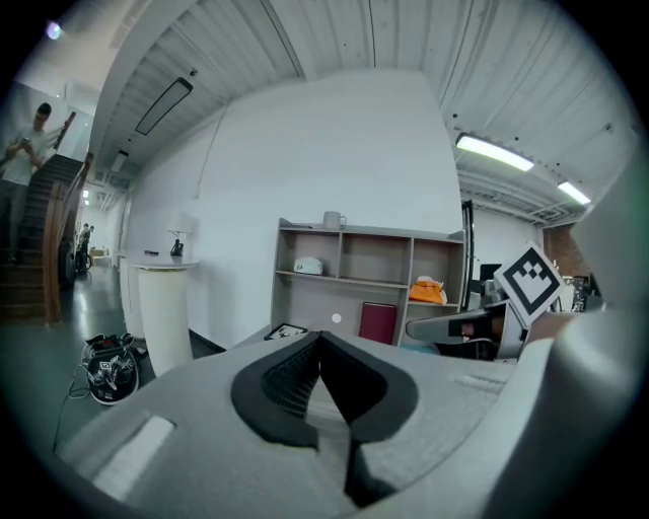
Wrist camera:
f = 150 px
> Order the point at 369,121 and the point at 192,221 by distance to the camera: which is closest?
It's the point at 369,121.
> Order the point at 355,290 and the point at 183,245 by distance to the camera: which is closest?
It's the point at 355,290.
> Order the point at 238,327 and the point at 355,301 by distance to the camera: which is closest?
It's the point at 355,301.
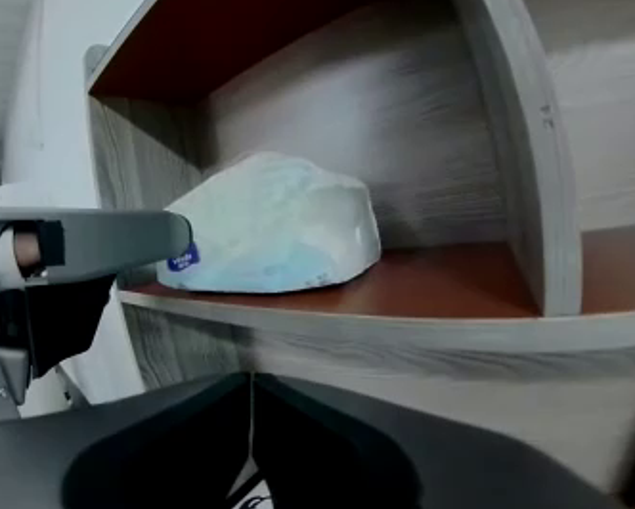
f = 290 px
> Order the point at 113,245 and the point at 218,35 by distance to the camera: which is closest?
It's the point at 113,245.
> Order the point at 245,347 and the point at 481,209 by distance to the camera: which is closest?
It's the point at 481,209.
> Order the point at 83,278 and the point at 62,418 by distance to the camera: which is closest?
It's the point at 62,418.
